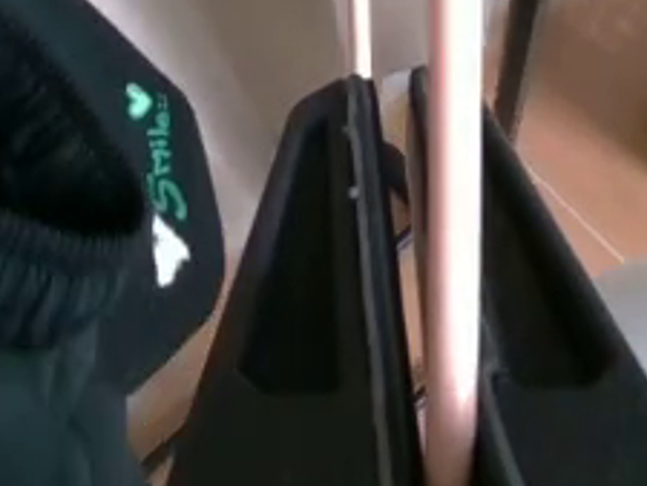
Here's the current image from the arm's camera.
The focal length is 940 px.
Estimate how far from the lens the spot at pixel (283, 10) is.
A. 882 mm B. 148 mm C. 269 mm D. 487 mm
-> A
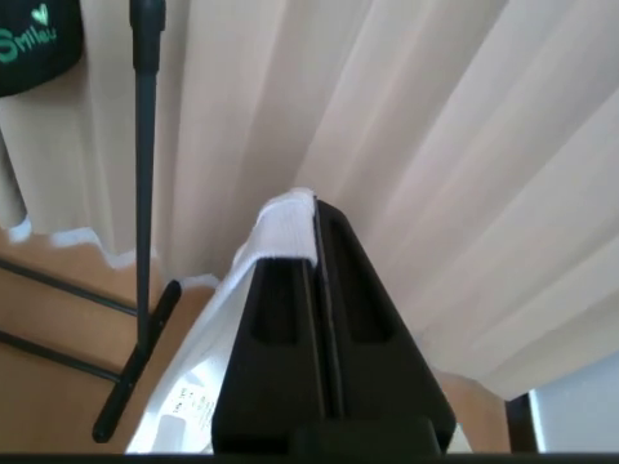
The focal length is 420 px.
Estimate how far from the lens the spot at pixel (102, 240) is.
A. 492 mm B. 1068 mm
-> B
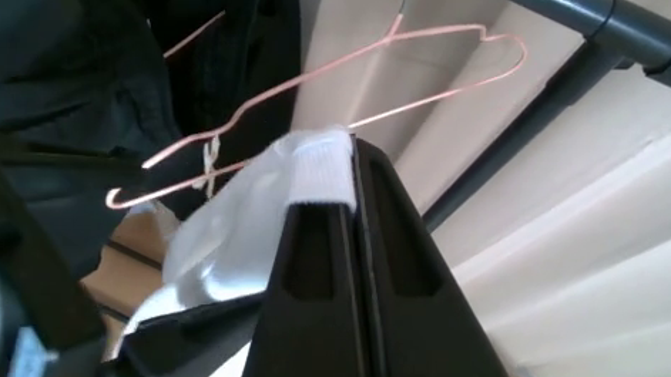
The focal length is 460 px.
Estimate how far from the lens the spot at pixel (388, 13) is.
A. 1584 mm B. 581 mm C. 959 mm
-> B
